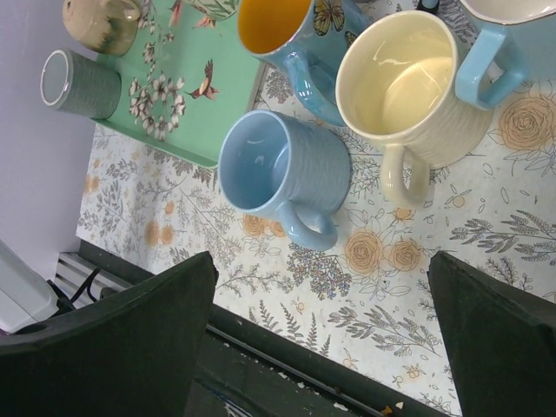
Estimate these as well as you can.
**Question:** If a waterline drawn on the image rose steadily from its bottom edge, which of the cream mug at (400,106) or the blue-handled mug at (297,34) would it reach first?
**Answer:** The cream mug

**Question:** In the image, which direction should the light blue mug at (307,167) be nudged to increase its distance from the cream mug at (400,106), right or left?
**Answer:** Left

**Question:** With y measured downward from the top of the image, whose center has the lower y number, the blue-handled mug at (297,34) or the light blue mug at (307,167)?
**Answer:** The blue-handled mug

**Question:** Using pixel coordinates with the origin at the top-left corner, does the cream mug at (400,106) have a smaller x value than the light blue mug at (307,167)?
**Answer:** No

